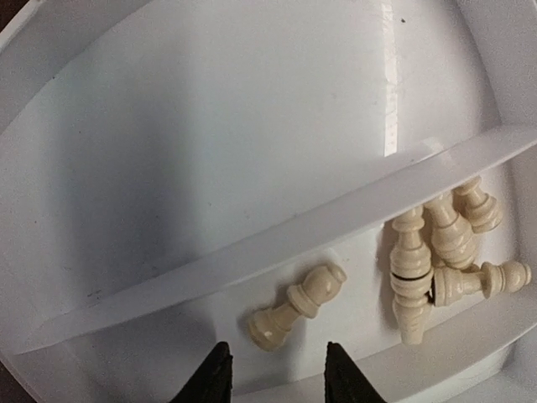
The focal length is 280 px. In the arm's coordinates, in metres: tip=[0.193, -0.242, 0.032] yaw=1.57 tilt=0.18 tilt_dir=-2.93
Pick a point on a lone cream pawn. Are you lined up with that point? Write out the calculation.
Lone cream pawn: at (294, 306)
Going straight down, the gripper lands at: (279, 339)
Error right in the picture ~ 0.005 m
Error up in the picture ~ 0.015 m
Picture right, in the arm's axes = (cos(yaw), sin(yaw)) = (cos(1.57), sin(1.57)) = (0.001, 1.000)
Picture up, in the arm's axes = (-sin(yaw), cos(yaw)) = (-1.000, 0.001)
Move = error right * picture right + error up * picture up = 0.005 * (0.001, 1.000) + 0.015 * (-1.000, 0.001) = (-0.015, 0.005) m
Goal = tip + move = (0.193, -0.242) + (-0.015, 0.005) = (0.178, -0.237) m
Distance to move = sqrt((-0.015)**2 + 0.005**2) = 0.016 m
Lined up (within 0.02 m)? 0.016 < 0.02, so yes
